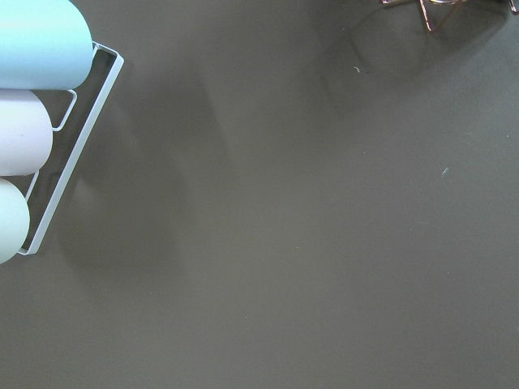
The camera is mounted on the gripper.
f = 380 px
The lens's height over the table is 38 cm.
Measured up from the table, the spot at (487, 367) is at 0 cm.
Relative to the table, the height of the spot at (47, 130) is 9 cm.
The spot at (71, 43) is 11 cm above the table.
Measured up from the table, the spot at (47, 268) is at 0 cm.
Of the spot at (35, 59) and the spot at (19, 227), the spot at (19, 227) is lower.
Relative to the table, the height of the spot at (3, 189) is 10 cm.
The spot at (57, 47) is 12 cm above the table.
